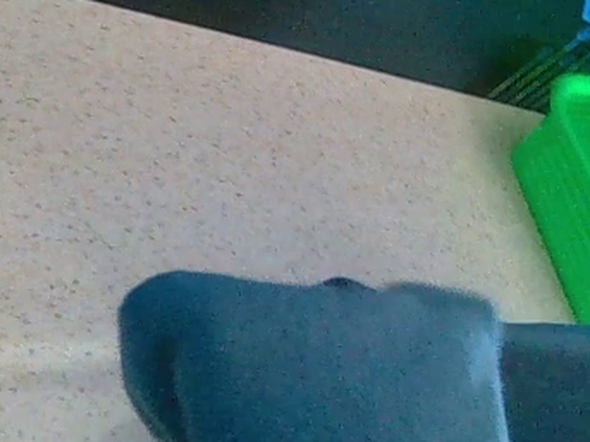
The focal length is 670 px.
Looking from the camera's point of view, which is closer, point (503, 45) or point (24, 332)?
point (24, 332)

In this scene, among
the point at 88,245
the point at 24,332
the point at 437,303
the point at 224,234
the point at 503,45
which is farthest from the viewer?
the point at 503,45

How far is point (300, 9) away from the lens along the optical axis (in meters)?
0.603

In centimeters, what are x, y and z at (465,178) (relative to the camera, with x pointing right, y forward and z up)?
(17.5, 70.2, 4.4)

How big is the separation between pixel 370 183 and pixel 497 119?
0.767ft

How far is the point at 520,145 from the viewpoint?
73.3 cm

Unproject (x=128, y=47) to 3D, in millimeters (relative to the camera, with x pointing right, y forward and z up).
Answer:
(-138, 548, 143)

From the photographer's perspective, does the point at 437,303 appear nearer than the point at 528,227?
Yes

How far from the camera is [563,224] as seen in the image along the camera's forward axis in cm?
68.8

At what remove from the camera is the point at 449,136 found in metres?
0.717

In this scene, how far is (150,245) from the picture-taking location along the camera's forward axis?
1.591 feet

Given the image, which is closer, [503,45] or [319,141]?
[319,141]

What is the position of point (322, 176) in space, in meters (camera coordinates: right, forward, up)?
(0.024, 0.600, 0.040)

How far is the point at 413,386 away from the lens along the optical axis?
0.220 ft

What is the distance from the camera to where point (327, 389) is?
0.214 ft

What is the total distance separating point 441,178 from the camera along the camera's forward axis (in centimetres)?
68.2

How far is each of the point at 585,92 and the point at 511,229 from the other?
0.161m

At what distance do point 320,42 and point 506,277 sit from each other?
0.294 metres

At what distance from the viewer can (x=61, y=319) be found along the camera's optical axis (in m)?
0.429

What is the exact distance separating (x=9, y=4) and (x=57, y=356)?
0.279 meters

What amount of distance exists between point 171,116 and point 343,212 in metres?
0.171

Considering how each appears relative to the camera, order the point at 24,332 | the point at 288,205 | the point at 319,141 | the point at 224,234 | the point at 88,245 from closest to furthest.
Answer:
the point at 24,332
the point at 88,245
the point at 224,234
the point at 288,205
the point at 319,141

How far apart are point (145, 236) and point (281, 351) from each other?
0.431 meters
